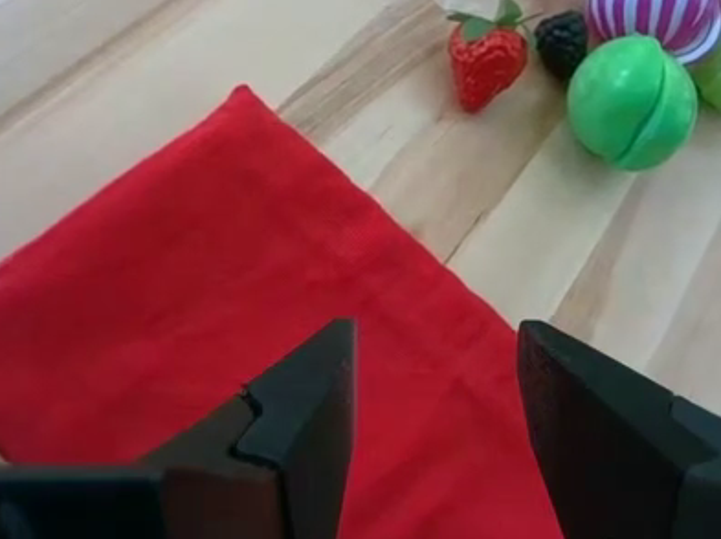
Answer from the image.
the location of the dark berry near (x=564, y=37) relative to the red cloth near (x=197, y=308), in camera left/right, up/down, forward/back: 5.6 in right, 4.5 in up and 3.3 in forward
With the strawberry near (x=487, y=61) as the reference, the red cloth near (x=197, y=308) lies to the left in the picture.
the on-screen vertical direction for getting the strawberry near (x=487, y=61) to the red cloth near (x=197, y=308) is down
